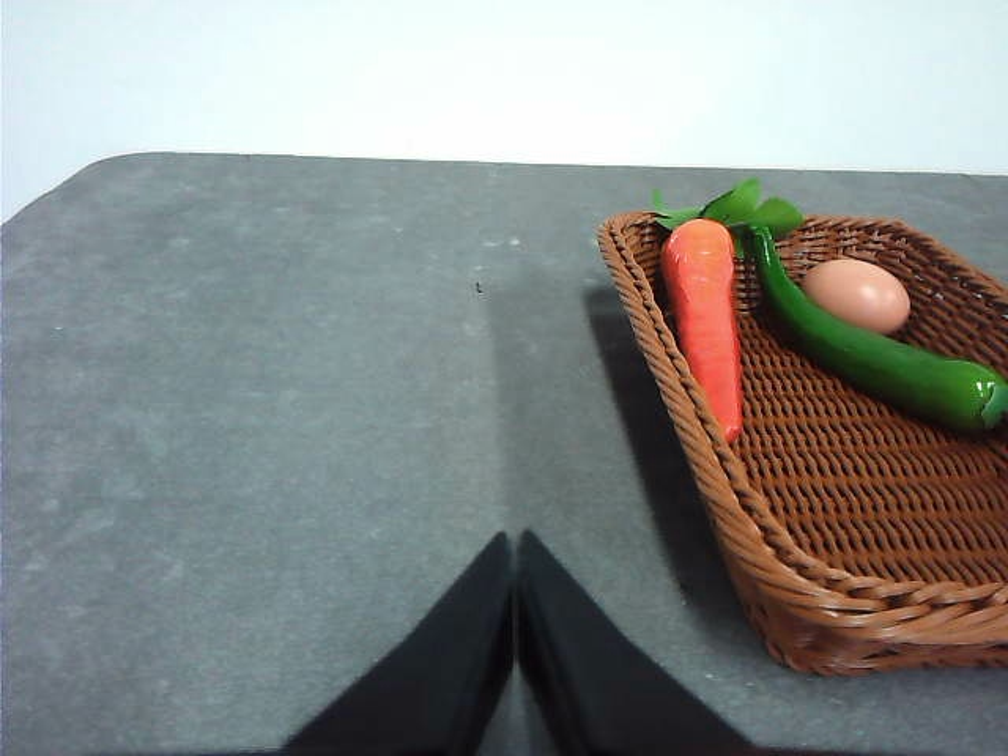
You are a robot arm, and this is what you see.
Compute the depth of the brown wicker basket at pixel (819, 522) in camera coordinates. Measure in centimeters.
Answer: 29.2 cm
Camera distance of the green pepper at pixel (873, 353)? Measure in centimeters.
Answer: 35.6 cm
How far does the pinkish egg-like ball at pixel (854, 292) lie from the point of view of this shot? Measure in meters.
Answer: 0.395 m
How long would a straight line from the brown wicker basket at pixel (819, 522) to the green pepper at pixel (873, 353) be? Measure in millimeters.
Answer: 110 mm
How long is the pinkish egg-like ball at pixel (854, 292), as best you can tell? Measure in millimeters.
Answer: 58 mm
